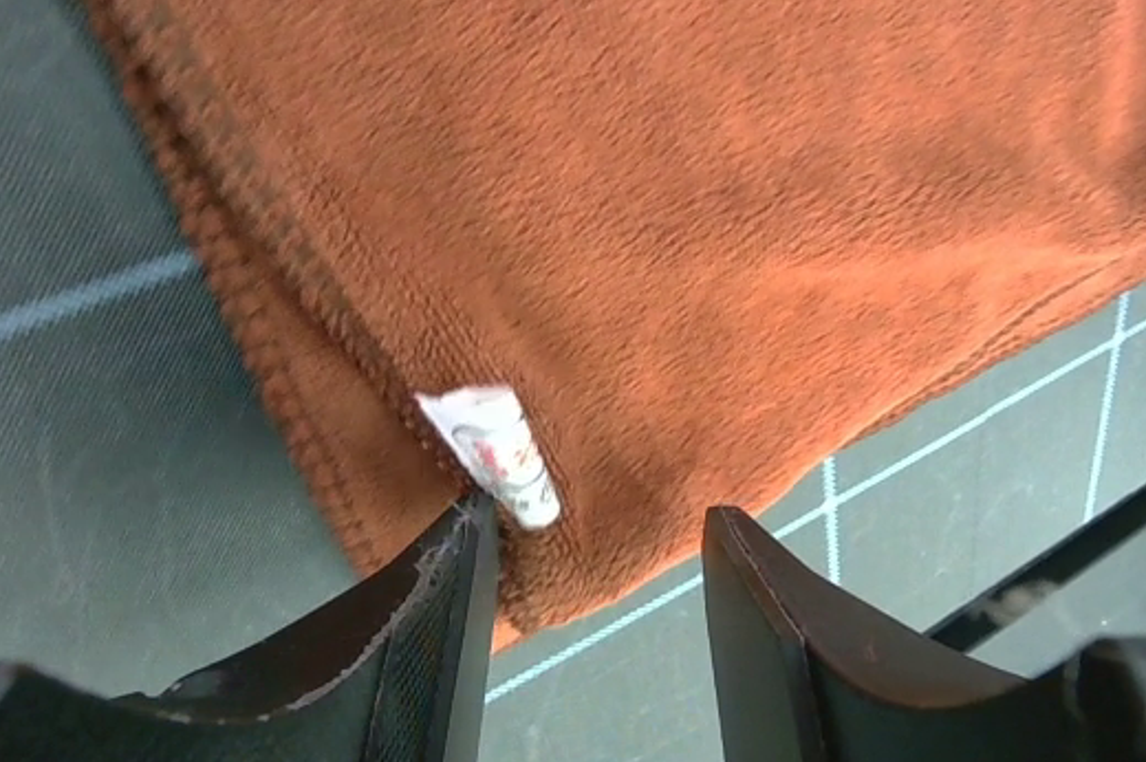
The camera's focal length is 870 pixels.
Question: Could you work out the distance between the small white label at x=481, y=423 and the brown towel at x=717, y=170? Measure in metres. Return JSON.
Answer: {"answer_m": 0.060}

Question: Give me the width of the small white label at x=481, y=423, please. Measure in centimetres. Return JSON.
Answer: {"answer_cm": 1.2}

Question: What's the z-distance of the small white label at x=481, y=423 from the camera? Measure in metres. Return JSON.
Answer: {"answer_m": 0.137}

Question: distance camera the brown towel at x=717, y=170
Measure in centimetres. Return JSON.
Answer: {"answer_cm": 15.1}

